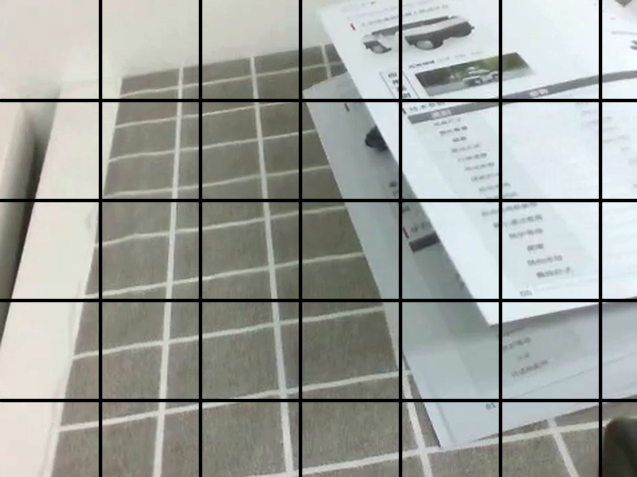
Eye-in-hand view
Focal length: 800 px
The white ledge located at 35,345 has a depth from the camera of 13.9 in.
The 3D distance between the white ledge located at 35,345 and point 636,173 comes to 10.4 in.
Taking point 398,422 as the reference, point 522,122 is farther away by 3.0 in.
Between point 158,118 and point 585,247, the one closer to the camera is point 585,247.
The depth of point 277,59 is 21.2 in.
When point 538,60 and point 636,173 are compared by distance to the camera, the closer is point 636,173.
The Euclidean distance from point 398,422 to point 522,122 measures 6.2 in.
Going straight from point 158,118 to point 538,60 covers 8.8 in.
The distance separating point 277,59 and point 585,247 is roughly 11.5 in.
